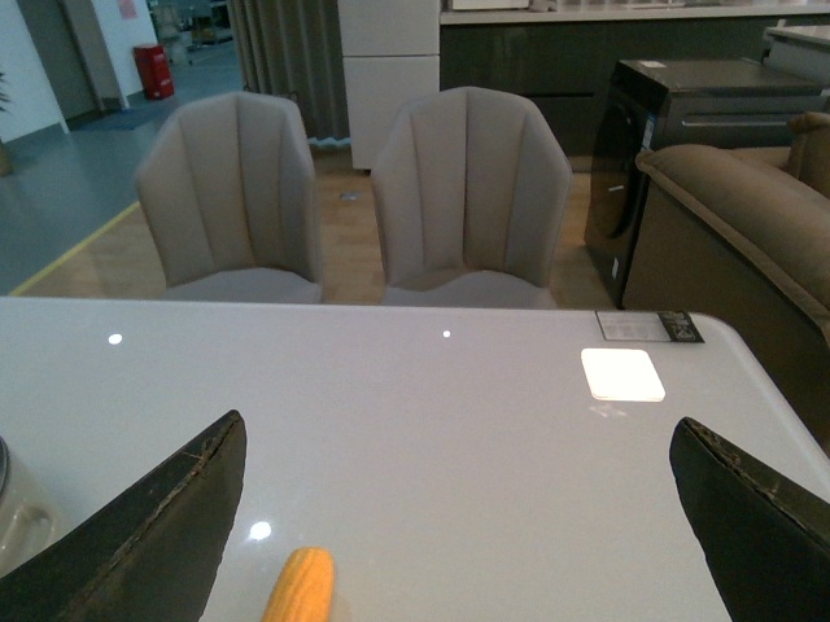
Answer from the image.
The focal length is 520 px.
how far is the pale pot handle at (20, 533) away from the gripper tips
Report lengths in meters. 0.413 m.
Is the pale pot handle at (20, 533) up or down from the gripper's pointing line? Down.
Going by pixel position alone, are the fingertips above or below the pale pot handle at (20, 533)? Above.
